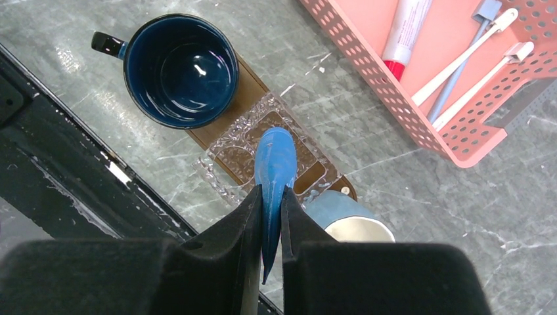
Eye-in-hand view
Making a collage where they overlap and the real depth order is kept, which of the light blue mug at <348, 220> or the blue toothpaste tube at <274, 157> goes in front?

The blue toothpaste tube.

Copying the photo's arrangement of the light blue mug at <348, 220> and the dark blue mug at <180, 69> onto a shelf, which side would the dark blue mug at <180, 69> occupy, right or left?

Left.

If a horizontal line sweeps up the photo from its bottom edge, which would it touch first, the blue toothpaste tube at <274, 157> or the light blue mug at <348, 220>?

The light blue mug.

